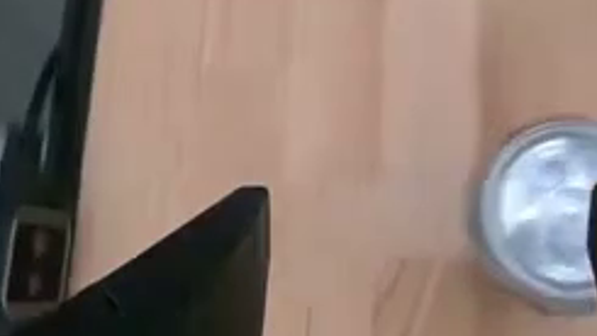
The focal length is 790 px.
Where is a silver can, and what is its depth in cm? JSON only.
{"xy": [564, 213], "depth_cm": 24.3}
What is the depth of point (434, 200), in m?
0.366
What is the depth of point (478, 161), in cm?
36.8
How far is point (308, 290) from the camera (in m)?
0.364
